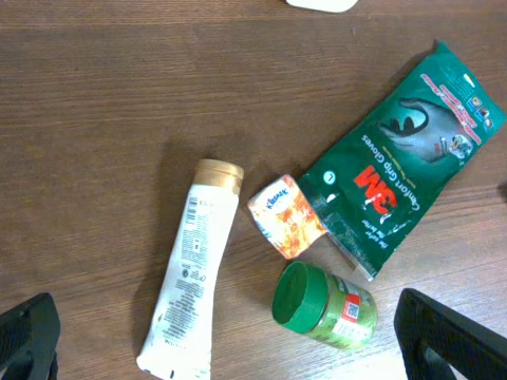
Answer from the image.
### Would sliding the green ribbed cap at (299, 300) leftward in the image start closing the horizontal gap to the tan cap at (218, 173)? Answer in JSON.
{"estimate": "yes"}

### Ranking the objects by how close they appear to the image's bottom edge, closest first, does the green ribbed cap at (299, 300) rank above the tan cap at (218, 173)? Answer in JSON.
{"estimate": "yes"}

